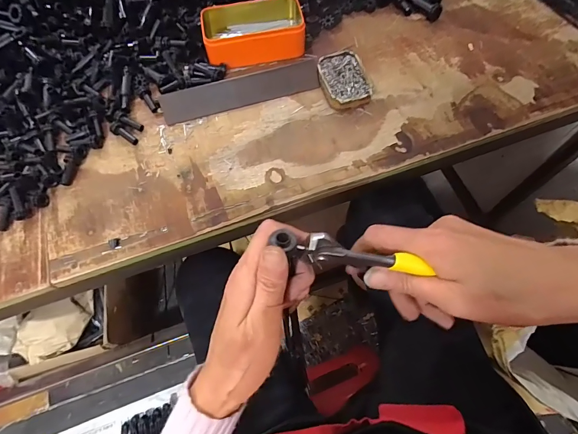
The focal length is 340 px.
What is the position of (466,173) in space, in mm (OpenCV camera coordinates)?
(518, -127, 991)

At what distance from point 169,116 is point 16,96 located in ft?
0.665

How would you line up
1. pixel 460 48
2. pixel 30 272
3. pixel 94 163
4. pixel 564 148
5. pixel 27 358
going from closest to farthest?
pixel 30 272
pixel 94 163
pixel 460 48
pixel 564 148
pixel 27 358

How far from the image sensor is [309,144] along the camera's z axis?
17.53 inches

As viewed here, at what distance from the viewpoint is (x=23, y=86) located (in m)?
0.451

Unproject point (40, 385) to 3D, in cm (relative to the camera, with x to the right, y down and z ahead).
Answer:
(-64.6, 43.7, 88.0)

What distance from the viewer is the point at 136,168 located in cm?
43.1

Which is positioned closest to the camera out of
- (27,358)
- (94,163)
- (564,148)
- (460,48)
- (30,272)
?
(30,272)

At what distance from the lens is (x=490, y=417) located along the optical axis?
386 millimetres

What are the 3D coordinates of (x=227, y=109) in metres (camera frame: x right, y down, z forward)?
(-0.085, -0.148, 0.468)

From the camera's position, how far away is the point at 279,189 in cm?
41.4

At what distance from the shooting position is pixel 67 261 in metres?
0.383

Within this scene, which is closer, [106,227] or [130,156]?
[106,227]

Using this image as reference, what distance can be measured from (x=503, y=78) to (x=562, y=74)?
0.258 ft

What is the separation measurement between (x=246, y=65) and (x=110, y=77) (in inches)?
7.56

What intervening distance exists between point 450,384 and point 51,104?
0.623 meters

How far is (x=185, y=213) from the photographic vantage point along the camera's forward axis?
40.6 cm

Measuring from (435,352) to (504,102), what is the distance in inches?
13.38

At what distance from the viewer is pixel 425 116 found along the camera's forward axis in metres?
0.455

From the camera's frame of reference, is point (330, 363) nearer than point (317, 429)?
No

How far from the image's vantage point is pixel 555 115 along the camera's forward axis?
1.475 ft

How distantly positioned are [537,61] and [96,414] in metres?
1.291
